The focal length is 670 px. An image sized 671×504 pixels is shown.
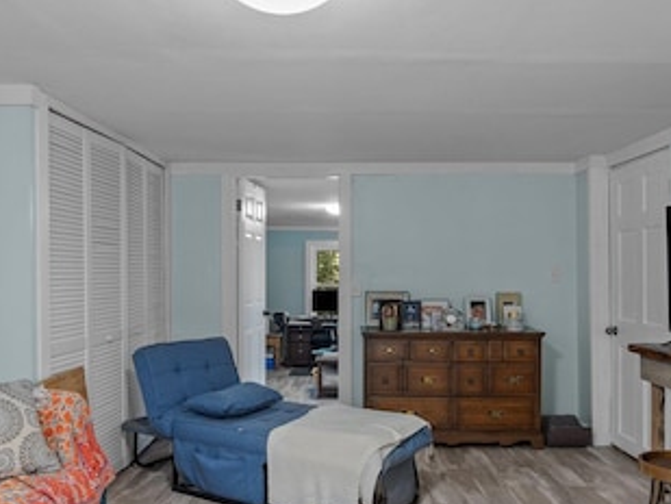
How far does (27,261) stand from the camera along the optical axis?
3322mm

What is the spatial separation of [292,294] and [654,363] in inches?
304

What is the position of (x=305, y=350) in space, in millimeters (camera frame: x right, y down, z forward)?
(-424, 1417, 9385)

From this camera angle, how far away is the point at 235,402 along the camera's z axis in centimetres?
387

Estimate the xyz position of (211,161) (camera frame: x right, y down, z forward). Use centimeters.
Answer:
(-99, -71, 541)

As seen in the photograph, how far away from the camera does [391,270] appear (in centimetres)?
551

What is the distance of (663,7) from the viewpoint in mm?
2339

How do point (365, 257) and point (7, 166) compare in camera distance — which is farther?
point (365, 257)

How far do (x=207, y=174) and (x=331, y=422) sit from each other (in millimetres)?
2575

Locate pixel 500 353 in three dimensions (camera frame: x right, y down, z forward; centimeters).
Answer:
(123, 76, 492)

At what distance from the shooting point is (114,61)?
9.77 feet

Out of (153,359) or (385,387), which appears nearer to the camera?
(153,359)

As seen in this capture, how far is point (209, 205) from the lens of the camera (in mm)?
5445

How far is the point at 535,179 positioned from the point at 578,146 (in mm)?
724

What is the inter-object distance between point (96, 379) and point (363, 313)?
2.25 meters

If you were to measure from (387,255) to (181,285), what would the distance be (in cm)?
170

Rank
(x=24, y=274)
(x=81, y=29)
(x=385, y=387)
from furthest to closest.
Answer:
(x=385, y=387), (x=24, y=274), (x=81, y=29)

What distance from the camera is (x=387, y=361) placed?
5.01 meters

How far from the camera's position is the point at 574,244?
5446mm

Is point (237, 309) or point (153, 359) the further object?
point (237, 309)

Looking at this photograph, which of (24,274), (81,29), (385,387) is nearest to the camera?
(81,29)

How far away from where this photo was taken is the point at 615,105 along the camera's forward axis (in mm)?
3642

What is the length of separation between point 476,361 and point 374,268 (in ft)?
3.79
